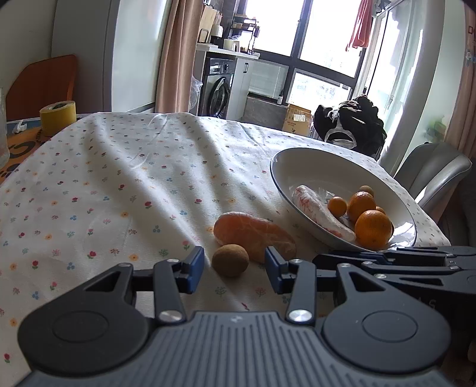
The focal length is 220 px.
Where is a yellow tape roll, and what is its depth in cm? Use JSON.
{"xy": [58, 116], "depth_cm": 28.8}
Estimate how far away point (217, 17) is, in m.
1.879
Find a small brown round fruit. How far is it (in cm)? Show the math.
Location: (230, 260)
Edge pixels: (213, 253), (246, 268)
Apparent size = sqrt((246 - 213)^2 + (268 - 253)^2) = 36 px
True size ≈ 2.7 cm
Distance = focal length * true size / apparent size = 220 * 2.7 / 36 = 16.5 cm
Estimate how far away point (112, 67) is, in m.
0.658
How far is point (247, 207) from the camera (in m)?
0.231
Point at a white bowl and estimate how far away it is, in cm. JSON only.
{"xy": [285, 160], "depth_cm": 27.1}
